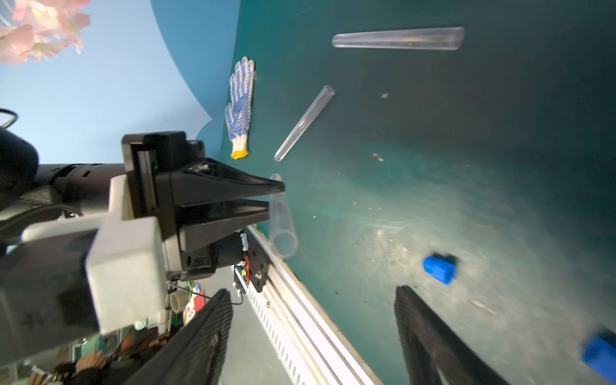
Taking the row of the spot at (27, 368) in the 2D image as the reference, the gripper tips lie above it.
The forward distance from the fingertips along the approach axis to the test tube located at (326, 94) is 25.0 cm.
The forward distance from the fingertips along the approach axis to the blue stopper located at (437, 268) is 6.5 cm.
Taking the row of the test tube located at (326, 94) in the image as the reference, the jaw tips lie below it.
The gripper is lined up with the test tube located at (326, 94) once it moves 2.1 cm right and 5.4 cm up.
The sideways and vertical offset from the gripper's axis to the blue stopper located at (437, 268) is 10.3 cm right and 5.0 cm down.
